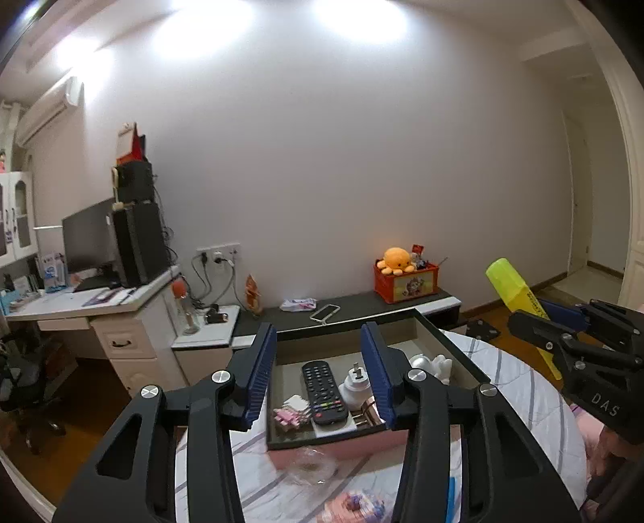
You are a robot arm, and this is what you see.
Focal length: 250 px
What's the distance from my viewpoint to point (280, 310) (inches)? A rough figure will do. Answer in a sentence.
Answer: Point (280, 310) appears at a camera distance of 53 in.
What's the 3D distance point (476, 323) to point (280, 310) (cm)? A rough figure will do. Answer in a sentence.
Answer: The 3D distance between point (476, 323) and point (280, 310) comes to 141 cm.
